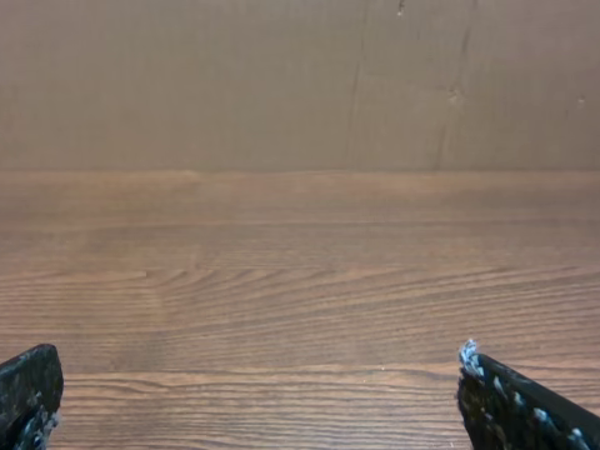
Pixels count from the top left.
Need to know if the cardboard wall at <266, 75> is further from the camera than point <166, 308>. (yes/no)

yes

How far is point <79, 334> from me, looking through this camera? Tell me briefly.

Close to 31.1 centimeters.

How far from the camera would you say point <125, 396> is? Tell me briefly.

I'd estimate 26.7 centimeters.

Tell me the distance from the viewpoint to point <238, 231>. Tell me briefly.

It's roughly 45.9 centimeters from the lens.

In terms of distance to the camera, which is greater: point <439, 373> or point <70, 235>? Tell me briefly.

Farther: point <70, 235>

